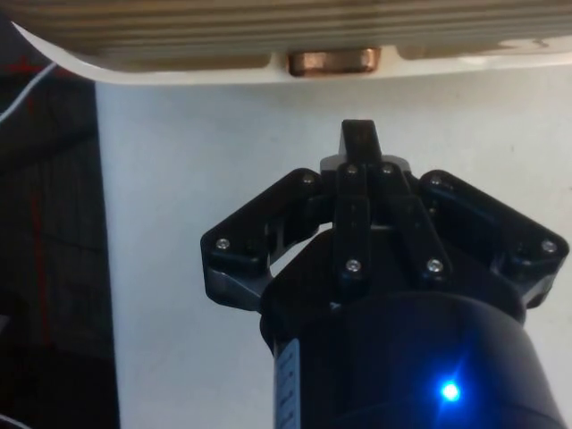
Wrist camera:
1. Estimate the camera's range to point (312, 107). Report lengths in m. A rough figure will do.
0.41 m
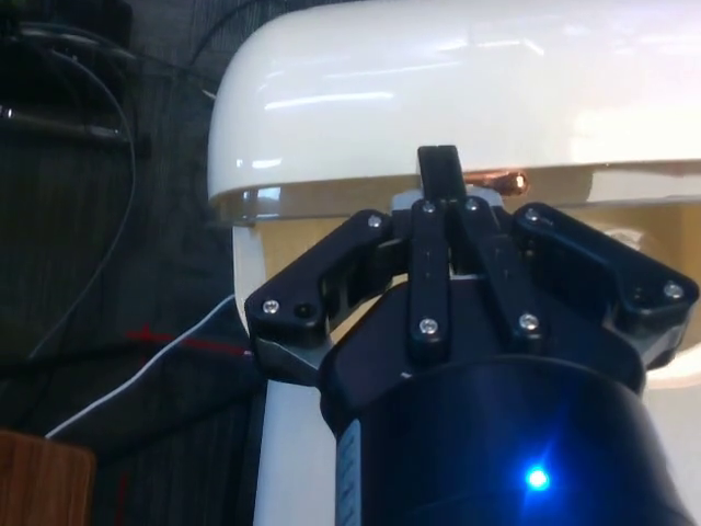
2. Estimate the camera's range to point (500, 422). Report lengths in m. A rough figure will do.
0.12 m
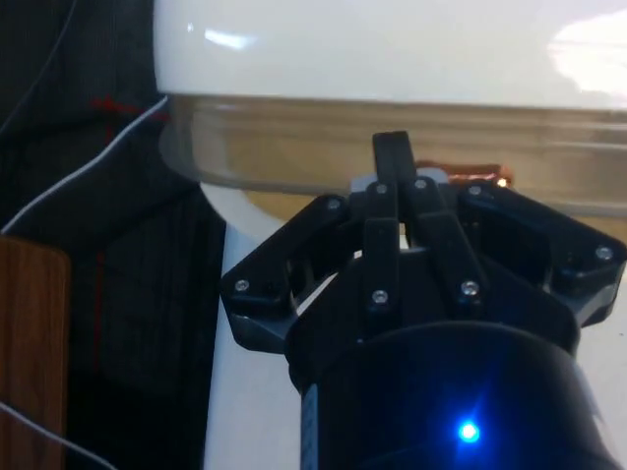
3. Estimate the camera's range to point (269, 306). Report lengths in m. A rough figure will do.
0.16 m
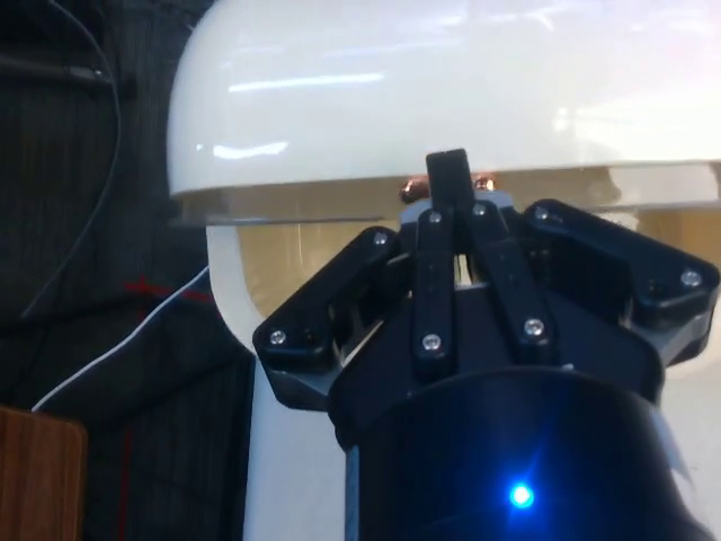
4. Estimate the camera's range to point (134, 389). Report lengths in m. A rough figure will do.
1.50 m
